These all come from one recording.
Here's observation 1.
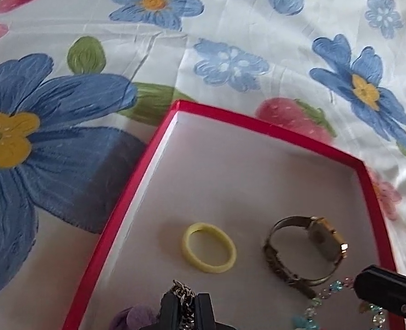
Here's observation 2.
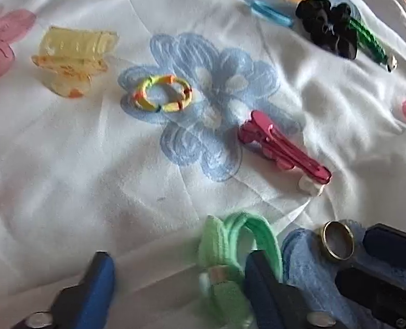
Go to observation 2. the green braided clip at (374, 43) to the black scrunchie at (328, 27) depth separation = 4.5 cm
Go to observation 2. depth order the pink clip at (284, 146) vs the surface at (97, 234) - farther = The pink clip at (284, 146)
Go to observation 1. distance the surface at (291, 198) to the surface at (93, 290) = 18.4 cm
